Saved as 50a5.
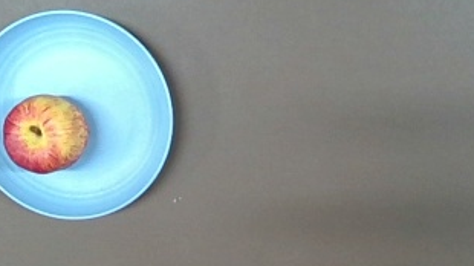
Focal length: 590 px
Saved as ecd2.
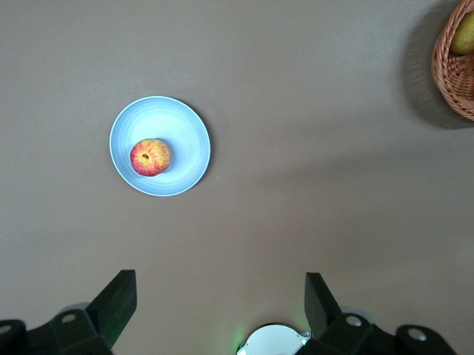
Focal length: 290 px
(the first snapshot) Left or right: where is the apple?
Left.
